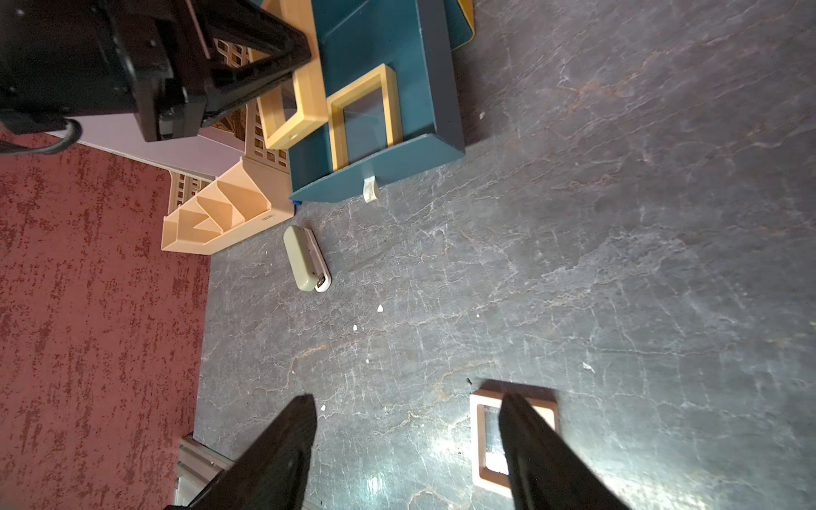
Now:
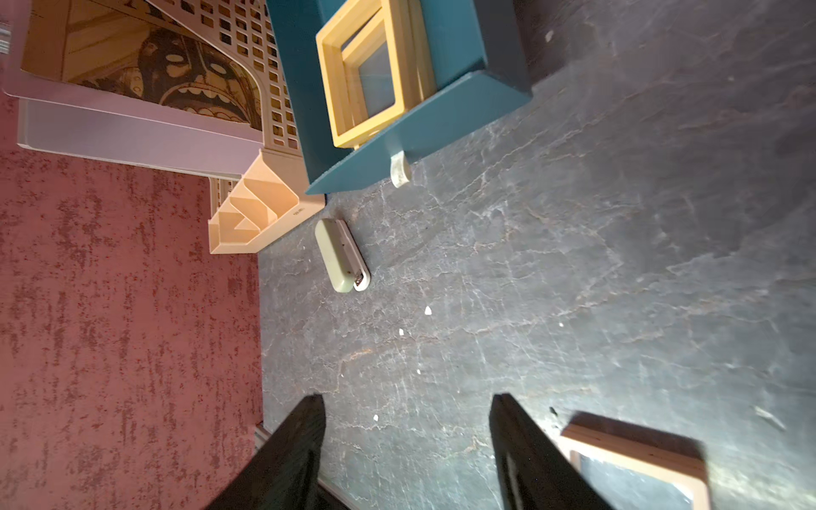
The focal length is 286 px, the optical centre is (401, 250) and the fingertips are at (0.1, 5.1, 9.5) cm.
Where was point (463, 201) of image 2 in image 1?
[416, 222]
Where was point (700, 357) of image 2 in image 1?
[557, 333]
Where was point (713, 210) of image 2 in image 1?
[566, 240]
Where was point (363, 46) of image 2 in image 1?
[350, 97]
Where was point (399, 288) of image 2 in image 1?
[357, 290]
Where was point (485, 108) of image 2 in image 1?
[435, 157]
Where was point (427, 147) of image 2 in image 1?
[392, 176]
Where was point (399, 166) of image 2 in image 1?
[370, 186]
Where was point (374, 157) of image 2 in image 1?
[351, 178]
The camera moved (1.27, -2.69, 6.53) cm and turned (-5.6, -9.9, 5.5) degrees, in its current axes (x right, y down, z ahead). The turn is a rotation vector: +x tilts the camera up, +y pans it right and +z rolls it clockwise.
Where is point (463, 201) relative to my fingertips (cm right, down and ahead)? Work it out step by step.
Same point in image 1: (416, 222)
Lens distortion: small, but non-square pixels can throw off triangulation
Depth by eye ~ 26.9 cm
Right of the camera ~ 5.9 cm
Down from the camera ~ -4.3 cm
From the fingertips = (right, down, depth) - fingertips = (5.9, -4.3, 26.9) - (0.1, 5.1, 9.5) = (5.8, -9.4, 17.4) cm
Between the fingers? no
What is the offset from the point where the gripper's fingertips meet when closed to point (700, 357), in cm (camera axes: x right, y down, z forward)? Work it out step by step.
Same point in image 1: (557, 333)
Lens distortion: small
With the camera's turn undone = (557, 333) rotated by (5.6, 9.9, -5.5) degrees = (631, 292)
Parallax in x = 631 - 700 = -69 px
Pixels from centre = 631 - 401 = 230 px
Depth = (focal length * move right - pixels from centre * move ahead) / parallax = (286 * 1.27 - 230 * 6.53) / (-69) = (363.22 - 1501.9) / (-69) = -1138.68 / (-69) = 16.5 cm
Right of the camera ~ 17.4 cm
Down from the camera ~ 5.8 cm
From the fingertips = (right, down, depth) - fingertips = (17.4, 5.8, 16.5) - (0.1, 5.1, 9.5) = (17.3, 0.7, 7.0) cm
Between the fingers? no
